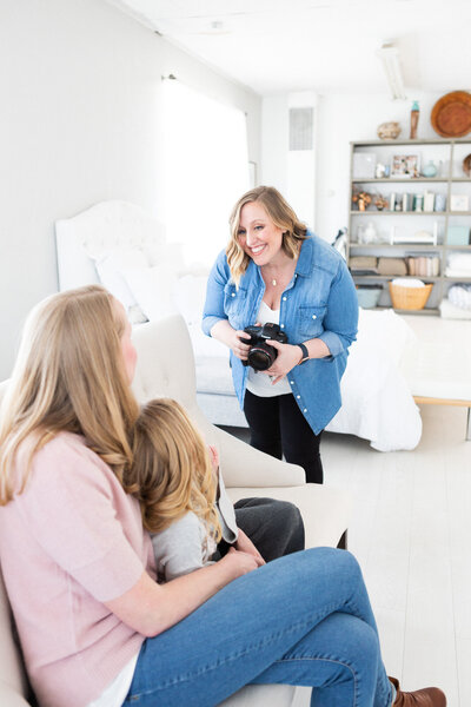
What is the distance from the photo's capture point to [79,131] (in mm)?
3465

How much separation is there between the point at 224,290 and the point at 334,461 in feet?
4.53

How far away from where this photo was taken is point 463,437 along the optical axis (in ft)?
11.1

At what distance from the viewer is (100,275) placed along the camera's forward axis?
3.47 metres

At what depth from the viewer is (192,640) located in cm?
99

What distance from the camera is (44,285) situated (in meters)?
3.29

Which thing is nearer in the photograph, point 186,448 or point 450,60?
point 186,448

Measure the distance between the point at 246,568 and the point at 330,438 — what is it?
7.37 feet

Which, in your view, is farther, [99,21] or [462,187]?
[462,187]

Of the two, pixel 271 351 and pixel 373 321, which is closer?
pixel 271 351

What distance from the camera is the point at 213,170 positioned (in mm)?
5508

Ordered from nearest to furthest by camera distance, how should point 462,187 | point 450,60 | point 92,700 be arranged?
point 92,700 < point 450,60 < point 462,187

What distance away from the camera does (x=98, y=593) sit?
0.92 metres

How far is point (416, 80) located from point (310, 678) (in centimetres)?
621

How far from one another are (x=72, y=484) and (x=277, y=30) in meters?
4.12

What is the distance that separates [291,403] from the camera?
6.45 feet

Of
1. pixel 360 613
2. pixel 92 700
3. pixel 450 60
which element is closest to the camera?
pixel 92 700

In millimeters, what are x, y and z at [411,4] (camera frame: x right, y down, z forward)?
(1021, -2025, 3654)

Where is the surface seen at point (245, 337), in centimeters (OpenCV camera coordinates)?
(3, -5, 186)

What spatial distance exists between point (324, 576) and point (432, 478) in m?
1.94

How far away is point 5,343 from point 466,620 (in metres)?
2.29

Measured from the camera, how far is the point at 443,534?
2391mm

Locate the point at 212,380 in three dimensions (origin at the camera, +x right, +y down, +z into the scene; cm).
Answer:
(-12, 13, 318)
